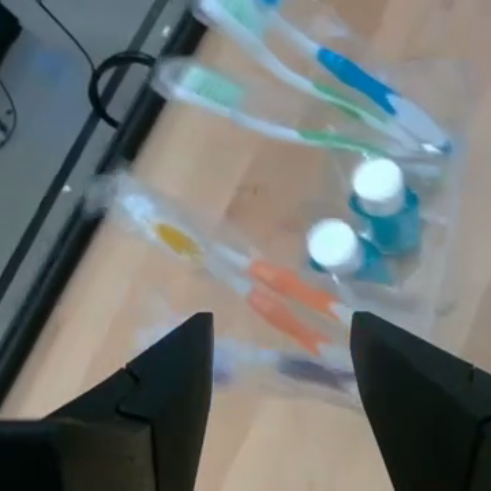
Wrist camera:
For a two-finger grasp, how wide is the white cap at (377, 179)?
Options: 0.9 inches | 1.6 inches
0.9 inches
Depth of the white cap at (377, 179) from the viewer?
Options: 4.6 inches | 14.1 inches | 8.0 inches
8.0 inches
